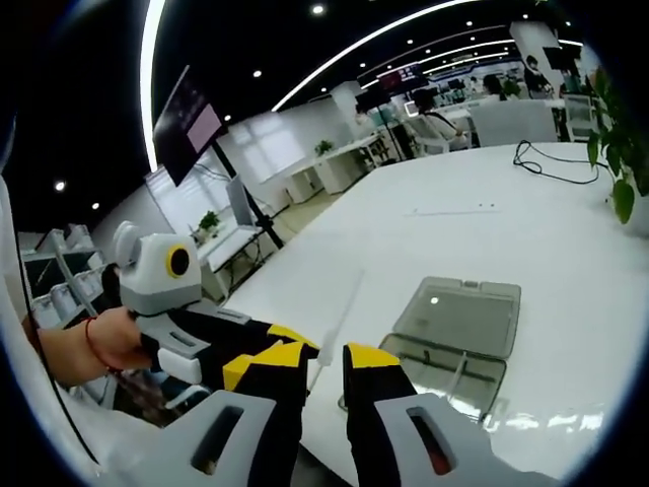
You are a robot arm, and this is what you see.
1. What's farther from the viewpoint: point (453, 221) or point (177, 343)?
point (453, 221)
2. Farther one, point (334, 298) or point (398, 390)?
point (334, 298)
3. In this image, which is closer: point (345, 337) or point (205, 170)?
point (345, 337)
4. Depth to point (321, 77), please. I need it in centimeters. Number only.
440.1
